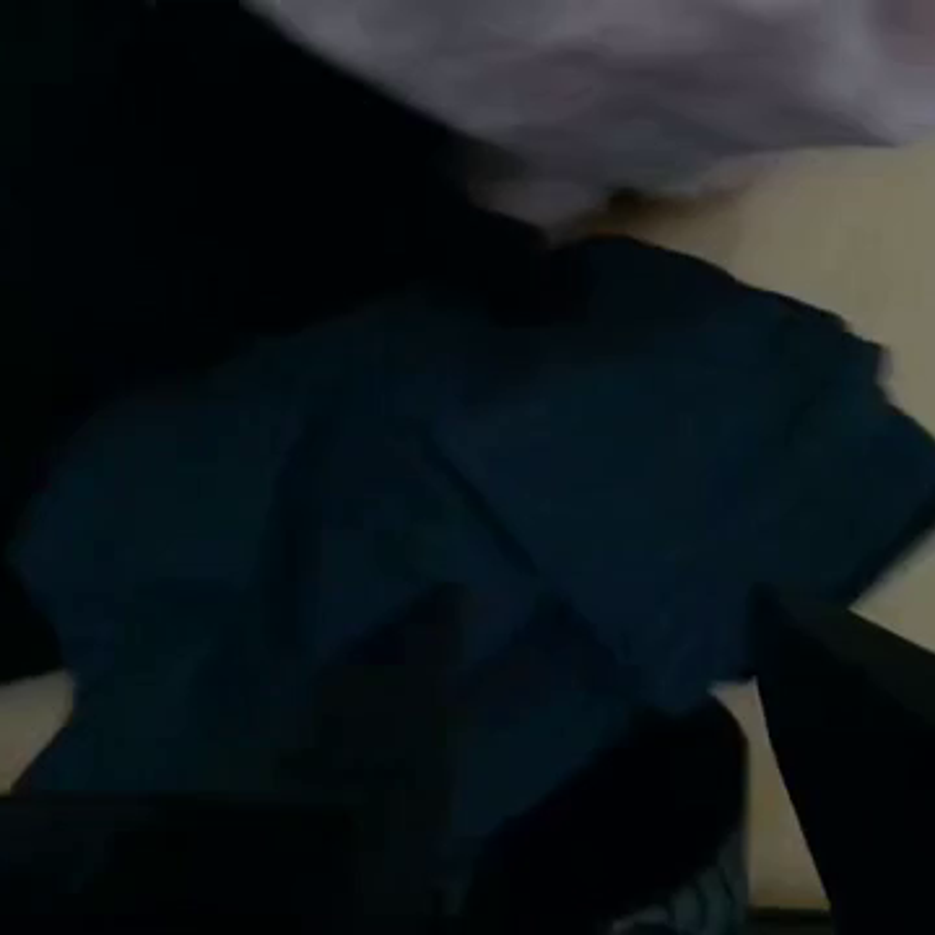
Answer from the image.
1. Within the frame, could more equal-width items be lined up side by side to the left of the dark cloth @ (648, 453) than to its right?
Yes.
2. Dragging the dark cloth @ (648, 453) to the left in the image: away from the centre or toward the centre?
Toward the centre.
